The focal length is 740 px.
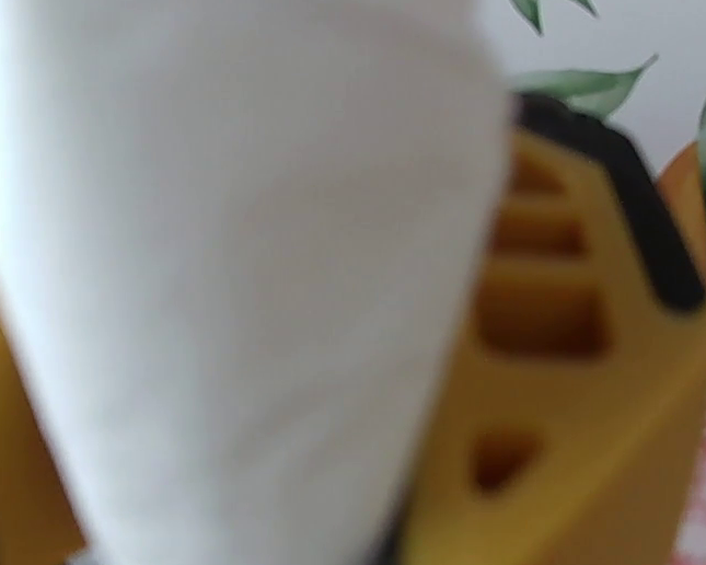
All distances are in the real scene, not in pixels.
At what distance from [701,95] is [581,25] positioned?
0.14m

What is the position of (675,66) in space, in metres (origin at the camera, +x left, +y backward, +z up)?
(-0.299, -0.605, 0.203)

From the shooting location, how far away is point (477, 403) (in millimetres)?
44

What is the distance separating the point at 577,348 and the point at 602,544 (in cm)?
2.0

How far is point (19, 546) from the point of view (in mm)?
60

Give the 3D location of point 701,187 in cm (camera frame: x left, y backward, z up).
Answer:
(-33.9, -64.8, 9.6)

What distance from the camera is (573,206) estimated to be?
66mm

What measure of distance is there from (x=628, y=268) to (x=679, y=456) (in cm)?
1.7

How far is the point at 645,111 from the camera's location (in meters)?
0.62

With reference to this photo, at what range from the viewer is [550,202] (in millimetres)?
68

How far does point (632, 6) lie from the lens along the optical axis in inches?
23.07

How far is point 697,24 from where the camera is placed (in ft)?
1.93

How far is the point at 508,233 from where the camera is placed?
66mm

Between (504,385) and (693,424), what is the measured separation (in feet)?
0.05

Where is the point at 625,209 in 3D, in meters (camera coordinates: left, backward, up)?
(-0.026, -0.066, 0.007)

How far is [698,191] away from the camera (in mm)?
649
